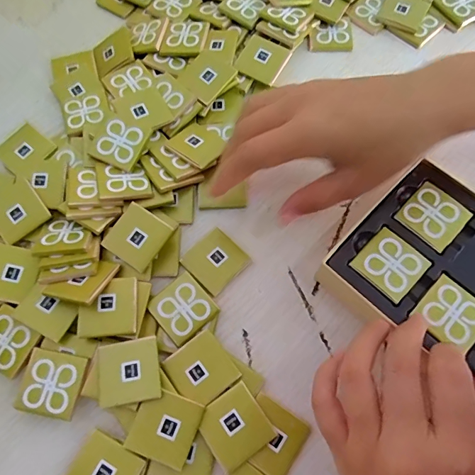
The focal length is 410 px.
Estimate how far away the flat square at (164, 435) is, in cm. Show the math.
Edge pixels: (178, 394), (151, 460)
Real span ≈ 4.1 cm
Span in the image = √((178 - 151)² + (460 - 394)²) = 71 px
Depth = focal length · real span / span in the image = 410 · 4.1 / 71 = 23.7 cm
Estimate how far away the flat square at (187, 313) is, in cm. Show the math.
Edge pixels: (160, 326), (203, 289)
Real span ≈ 3.7 cm
Span in the image = √((203 - 160)² + (326 - 289)²) = 57 px
Depth = focal length · real span / span in the image = 410 · 3.7 / 57 = 26.6 cm
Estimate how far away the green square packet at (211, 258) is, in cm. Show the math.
Edge pixels: (197, 280), (234, 242)
Real span ≈ 3.7 cm
Span in the image = √((234 - 197)² + (280 - 242)²) = 53 px
Depth = focal length · real span / span in the image = 410 · 3.7 / 53 = 28.6 cm
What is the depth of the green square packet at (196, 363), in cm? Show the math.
Edge pixels: (178, 392), (229, 353)
Real span ≈ 3.9 cm
Span in the image = √((229 - 178)² + (392 - 353)²) = 64 px
Depth = focal length · real span / span in the image = 410 · 3.9 / 64 = 25.0 cm
